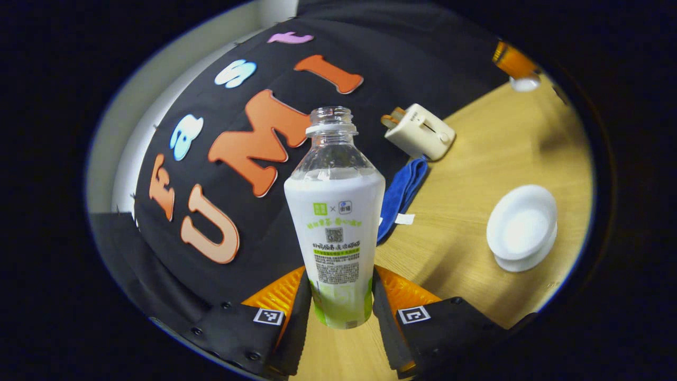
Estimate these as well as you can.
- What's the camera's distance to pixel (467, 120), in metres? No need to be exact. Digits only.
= 0.36
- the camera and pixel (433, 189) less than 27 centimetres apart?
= No
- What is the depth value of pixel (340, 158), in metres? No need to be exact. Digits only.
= 0.09
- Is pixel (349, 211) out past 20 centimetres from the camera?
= No
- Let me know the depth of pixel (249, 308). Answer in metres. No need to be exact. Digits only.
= 0.06
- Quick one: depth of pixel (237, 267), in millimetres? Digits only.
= 499
